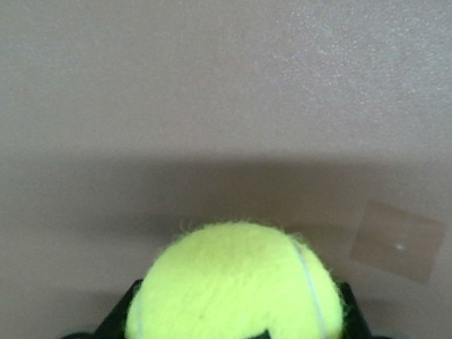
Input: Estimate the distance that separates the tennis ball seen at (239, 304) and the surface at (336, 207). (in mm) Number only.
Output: 60
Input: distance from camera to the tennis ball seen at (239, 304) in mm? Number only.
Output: 112
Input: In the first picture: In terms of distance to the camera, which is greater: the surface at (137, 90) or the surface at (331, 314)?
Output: surface at (137, 90)
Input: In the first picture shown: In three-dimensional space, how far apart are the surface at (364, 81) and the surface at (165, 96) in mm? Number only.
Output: 73
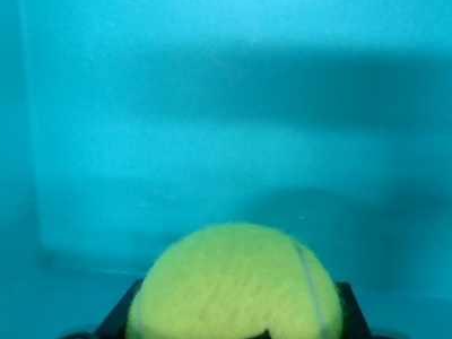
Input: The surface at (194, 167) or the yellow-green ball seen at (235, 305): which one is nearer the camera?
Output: yellow-green ball seen at (235, 305)
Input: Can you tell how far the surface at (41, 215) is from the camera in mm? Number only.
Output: 213
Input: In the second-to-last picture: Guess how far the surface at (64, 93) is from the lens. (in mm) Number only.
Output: 174
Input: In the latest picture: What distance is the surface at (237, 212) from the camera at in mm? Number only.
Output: 201
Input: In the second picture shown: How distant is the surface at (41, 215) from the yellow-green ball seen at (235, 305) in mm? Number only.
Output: 136
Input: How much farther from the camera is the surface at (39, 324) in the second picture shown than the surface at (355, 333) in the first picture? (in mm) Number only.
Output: 73
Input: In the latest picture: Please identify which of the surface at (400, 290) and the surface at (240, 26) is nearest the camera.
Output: surface at (240, 26)
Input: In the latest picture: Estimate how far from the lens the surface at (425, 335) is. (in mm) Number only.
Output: 187
